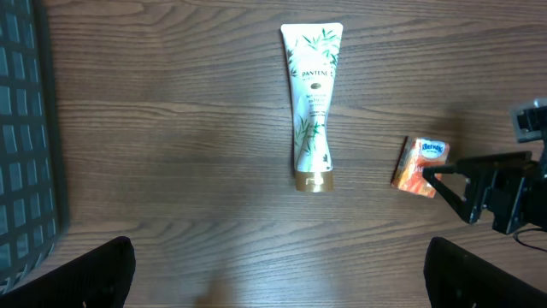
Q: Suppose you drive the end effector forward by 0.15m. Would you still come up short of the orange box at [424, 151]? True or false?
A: True.
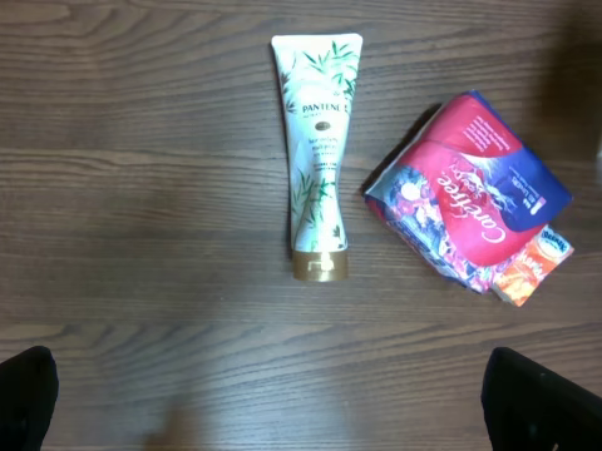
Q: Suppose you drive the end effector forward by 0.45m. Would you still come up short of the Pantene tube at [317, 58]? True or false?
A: False.
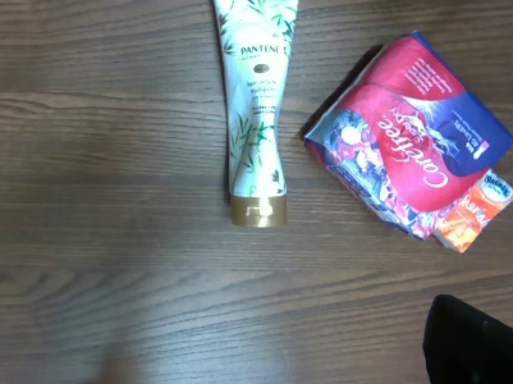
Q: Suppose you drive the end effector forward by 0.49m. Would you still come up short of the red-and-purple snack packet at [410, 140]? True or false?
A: False.
